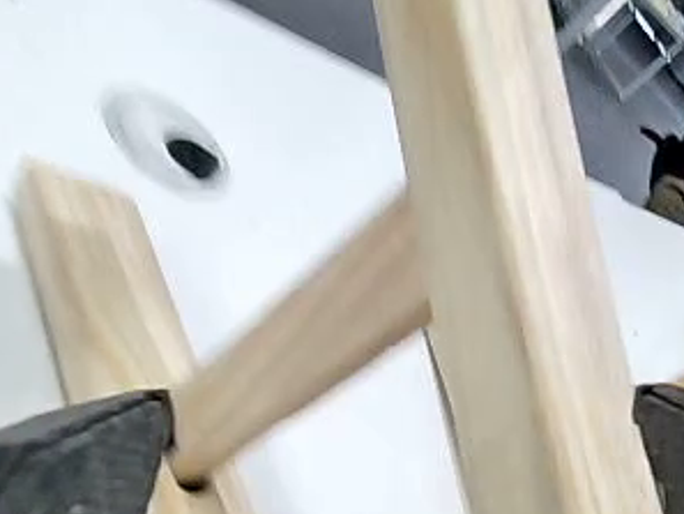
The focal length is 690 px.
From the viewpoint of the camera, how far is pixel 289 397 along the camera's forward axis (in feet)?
0.63

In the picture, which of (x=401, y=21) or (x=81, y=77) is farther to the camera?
(x=81, y=77)

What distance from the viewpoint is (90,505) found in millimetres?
79

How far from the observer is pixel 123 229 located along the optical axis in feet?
0.95

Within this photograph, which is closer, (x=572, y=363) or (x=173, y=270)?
(x=572, y=363)

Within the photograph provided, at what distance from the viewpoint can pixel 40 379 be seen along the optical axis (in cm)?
24.0

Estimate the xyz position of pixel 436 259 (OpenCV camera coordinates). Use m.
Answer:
(0.016, 0.000, 0.118)

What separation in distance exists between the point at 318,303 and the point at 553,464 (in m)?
0.09

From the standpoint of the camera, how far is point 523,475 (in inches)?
3.82

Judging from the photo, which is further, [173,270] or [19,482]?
[173,270]

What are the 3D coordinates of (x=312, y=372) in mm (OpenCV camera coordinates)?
(-8, 30, 184)

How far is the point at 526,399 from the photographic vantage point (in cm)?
9.9

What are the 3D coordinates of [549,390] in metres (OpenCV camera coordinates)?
(0.030, 0.019, 0.098)

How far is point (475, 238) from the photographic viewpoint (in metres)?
0.11

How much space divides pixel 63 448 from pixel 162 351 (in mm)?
186

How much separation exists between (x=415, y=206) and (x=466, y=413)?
0.04 meters

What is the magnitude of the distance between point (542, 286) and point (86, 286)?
0.19 m

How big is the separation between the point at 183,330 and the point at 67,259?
0.04m

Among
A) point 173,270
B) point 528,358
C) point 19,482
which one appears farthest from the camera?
point 173,270

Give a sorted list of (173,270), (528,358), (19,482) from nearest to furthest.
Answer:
(19,482) → (528,358) → (173,270)

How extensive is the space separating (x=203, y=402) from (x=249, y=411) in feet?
0.07

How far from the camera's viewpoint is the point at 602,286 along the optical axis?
4.40 inches

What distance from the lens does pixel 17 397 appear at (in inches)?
9.09
